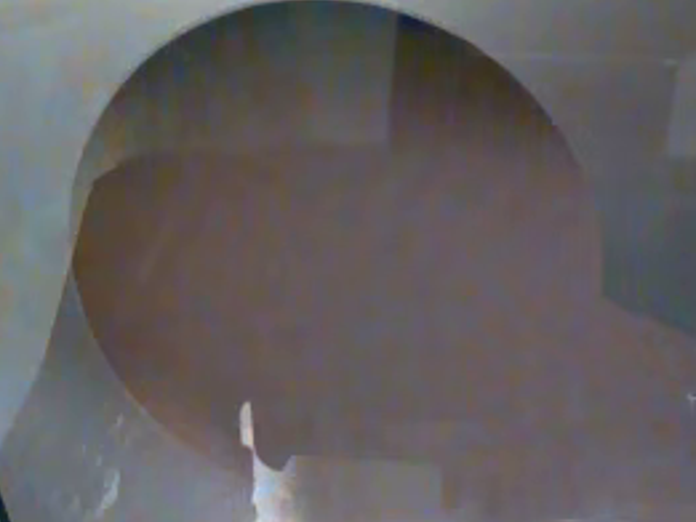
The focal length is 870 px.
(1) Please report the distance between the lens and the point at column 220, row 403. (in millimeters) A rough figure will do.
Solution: 91 millimeters
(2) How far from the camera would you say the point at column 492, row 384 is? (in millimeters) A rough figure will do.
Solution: 86 millimeters
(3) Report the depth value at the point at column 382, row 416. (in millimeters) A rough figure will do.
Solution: 89 millimeters
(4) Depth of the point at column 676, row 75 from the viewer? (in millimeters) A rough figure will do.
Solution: 73 millimeters
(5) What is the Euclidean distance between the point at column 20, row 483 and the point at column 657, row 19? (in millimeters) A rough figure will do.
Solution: 80 millimeters
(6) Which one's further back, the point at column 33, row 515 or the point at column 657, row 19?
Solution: the point at column 33, row 515
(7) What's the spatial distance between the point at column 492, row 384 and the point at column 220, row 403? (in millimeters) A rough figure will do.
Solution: 28 millimeters
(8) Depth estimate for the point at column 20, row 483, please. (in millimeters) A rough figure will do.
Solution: 99 millimeters
